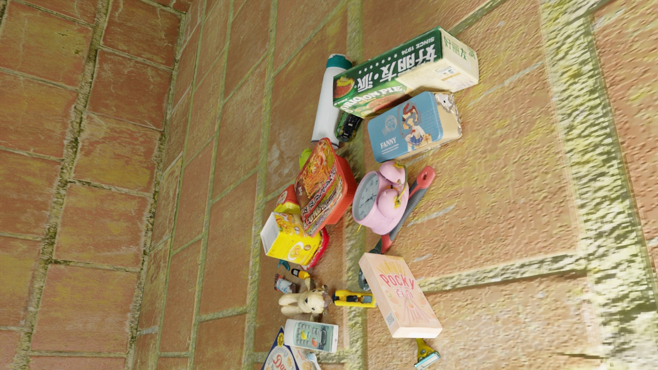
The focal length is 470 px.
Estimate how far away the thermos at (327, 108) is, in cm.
112.1
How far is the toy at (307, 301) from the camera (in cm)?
103.8
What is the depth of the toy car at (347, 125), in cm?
105.6
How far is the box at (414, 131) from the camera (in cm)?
83.6
